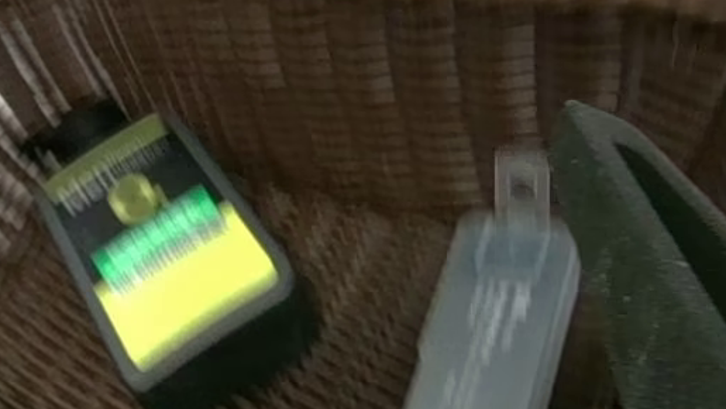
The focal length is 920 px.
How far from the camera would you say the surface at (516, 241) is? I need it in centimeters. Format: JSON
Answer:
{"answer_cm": 29.2}
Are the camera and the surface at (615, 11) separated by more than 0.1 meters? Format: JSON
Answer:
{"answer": true}
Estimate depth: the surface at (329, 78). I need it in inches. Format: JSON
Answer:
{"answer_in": 12.0}
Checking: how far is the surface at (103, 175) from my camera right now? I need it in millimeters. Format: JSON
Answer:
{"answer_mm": 320}
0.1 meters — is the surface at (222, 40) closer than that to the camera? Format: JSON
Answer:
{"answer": false}
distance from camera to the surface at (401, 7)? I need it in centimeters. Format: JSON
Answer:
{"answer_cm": 26.9}
